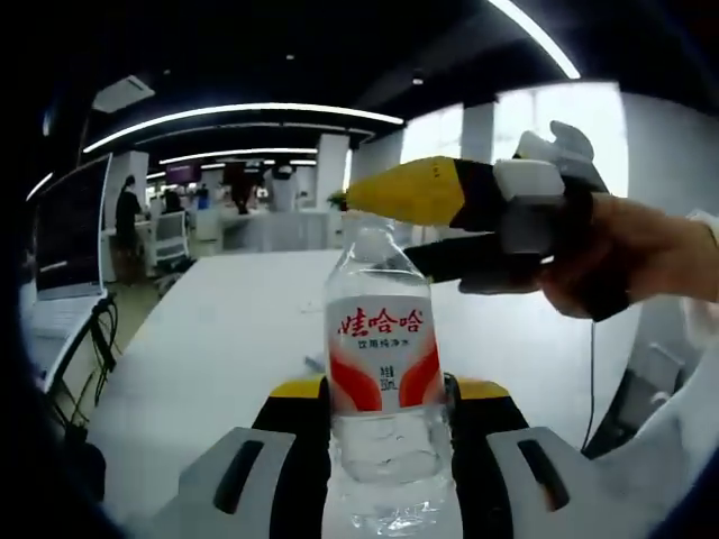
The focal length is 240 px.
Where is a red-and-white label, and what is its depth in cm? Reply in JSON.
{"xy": [380, 336], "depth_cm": 8.9}
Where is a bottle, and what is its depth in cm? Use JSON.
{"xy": [390, 429], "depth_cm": 7.8}
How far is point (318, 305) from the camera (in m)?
0.589
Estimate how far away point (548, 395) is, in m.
0.308
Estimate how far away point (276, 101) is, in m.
3.076
